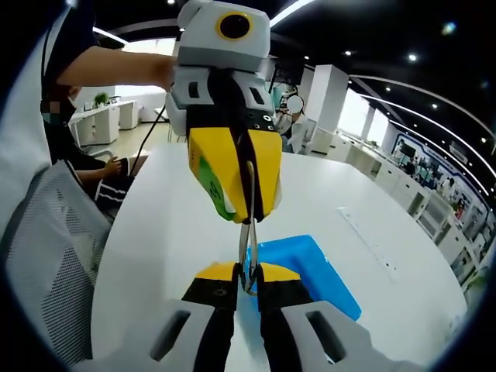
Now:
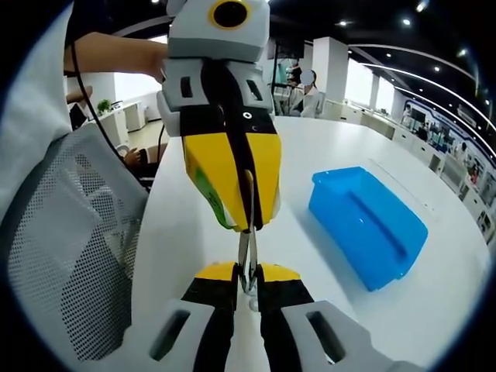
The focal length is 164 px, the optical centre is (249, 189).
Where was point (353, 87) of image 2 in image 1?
[347, 117]
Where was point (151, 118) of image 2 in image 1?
[144, 119]
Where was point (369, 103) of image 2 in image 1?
[361, 134]
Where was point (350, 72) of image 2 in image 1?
[347, 102]
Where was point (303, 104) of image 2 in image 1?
[291, 131]
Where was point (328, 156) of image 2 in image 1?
[288, 207]
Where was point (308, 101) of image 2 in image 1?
[297, 129]
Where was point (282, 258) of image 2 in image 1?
hidden
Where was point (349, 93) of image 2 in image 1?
[343, 122]
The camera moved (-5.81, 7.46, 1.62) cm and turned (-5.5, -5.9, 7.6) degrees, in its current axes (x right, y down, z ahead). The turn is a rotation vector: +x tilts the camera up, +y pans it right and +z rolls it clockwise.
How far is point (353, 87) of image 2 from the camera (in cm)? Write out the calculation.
Same point in image 1: (347, 117)
Lens distortion: too large to triangulate
Estimated depth ≈ 347.1 cm
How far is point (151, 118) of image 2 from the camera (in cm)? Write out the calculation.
Same point in image 1: (144, 119)
Lens distortion: too large to triangulate
Estimated depth ≈ 361.0 cm
